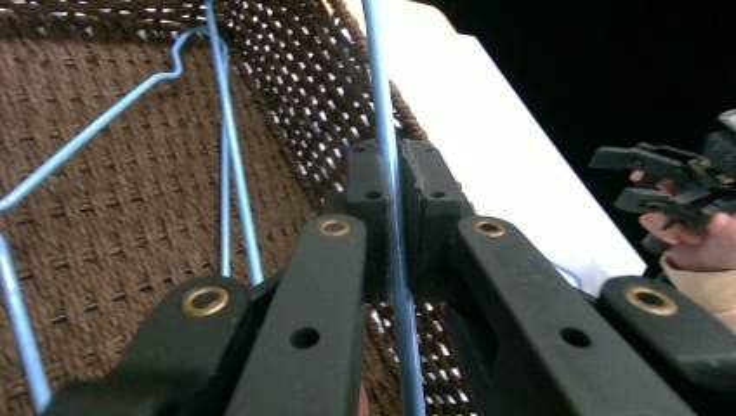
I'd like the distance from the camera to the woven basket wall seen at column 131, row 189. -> 217 millimetres
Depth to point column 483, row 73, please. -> 645 millimetres
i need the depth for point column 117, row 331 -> 181 millimetres
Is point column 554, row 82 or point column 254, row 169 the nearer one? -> Point column 254, row 169
